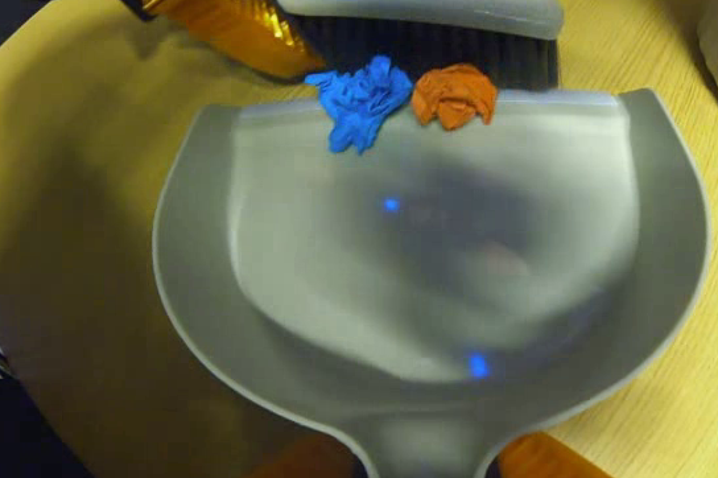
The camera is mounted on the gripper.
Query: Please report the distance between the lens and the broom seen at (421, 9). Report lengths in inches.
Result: The depth is 5.8 inches.
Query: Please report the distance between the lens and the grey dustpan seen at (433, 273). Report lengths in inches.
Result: The depth is 6.4 inches.
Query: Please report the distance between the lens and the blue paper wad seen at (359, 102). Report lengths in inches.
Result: The depth is 7.0 inches.
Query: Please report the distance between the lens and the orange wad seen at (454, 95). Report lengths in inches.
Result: The depth is 6.7 inches.
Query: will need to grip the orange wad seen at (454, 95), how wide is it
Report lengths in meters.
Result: roughly 0.037 meters
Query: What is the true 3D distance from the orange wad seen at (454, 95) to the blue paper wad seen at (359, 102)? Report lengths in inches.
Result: About 1.7 inches.
